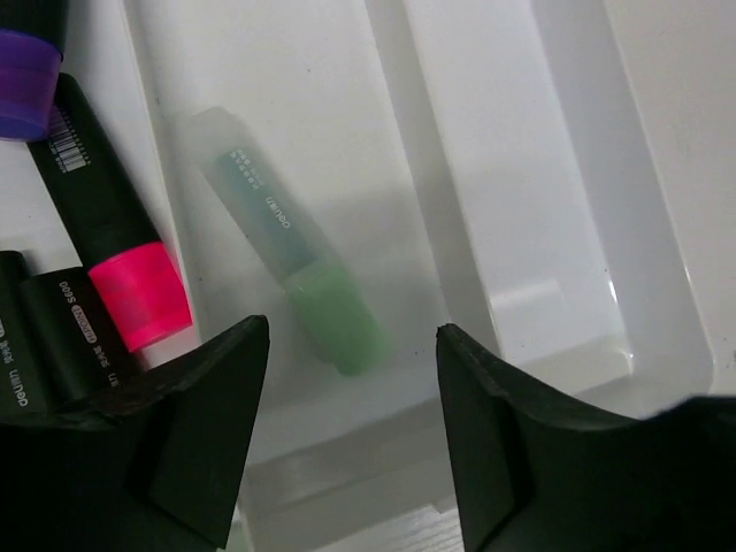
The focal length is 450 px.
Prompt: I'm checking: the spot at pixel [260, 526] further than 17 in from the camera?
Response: No.

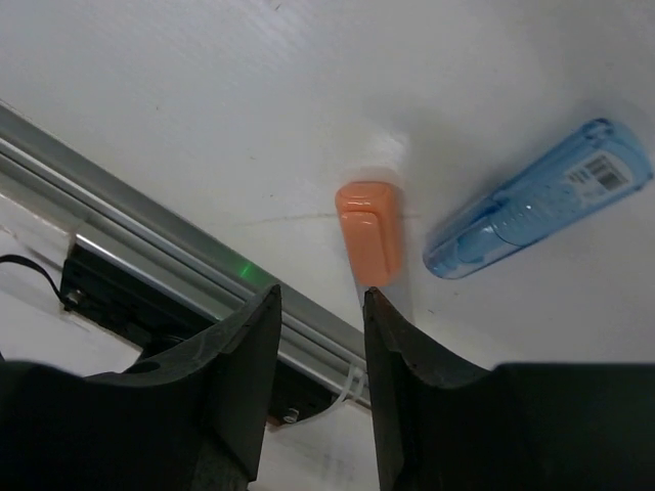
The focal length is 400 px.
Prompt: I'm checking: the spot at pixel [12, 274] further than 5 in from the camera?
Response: Yes.

